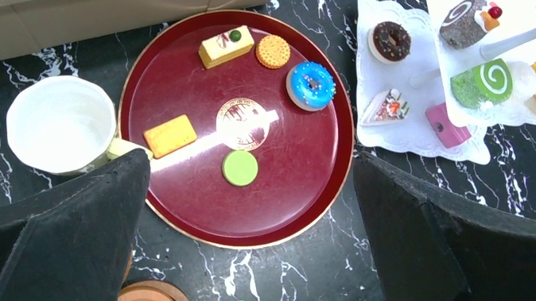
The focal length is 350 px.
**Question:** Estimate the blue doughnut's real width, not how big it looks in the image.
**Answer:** About 66 millimetres

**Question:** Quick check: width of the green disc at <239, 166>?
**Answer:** About 44 millimetres

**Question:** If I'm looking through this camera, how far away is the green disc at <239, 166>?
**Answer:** About 426 millimetres

